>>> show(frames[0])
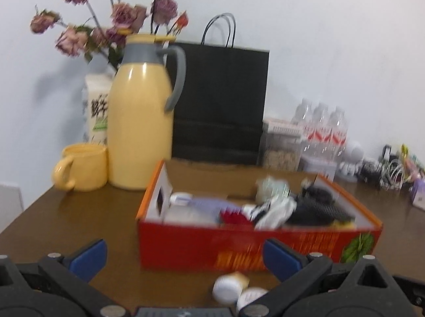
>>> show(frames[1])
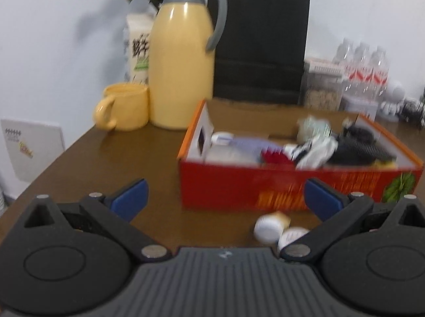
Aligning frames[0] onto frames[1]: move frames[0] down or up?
Up.

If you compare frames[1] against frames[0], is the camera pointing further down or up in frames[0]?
Up.

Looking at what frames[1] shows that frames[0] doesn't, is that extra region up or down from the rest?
Down.

